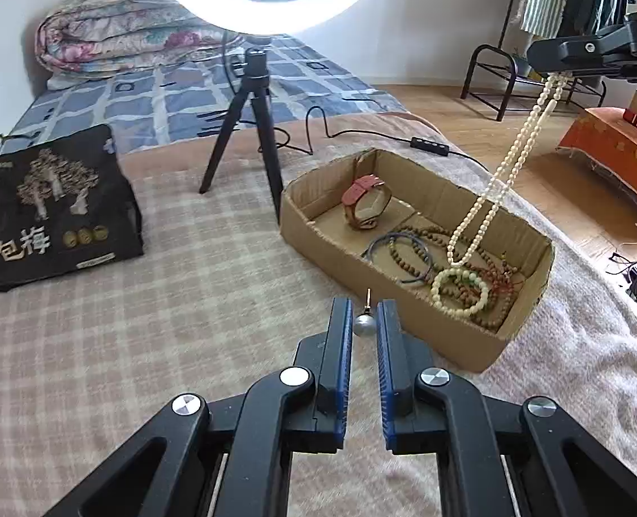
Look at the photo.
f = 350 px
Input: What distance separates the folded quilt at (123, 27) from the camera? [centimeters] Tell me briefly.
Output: About 76.0cm.
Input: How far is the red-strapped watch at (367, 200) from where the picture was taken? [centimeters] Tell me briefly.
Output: About 39.9cm.
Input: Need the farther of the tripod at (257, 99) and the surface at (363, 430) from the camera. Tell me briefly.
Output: Looks like the tripod at (257, 99).
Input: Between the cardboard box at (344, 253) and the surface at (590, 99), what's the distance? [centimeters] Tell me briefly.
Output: I get 340.9cm.
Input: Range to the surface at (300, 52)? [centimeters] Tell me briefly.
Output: Approximately 109.7cm.
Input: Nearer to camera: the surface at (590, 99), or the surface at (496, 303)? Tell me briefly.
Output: The nearer one is the surface at (496, 303).
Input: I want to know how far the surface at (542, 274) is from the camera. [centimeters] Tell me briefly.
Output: Roughly 30.6cm from the viewpoint.
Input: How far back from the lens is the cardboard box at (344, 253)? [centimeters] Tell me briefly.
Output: It's 30.1cm away.
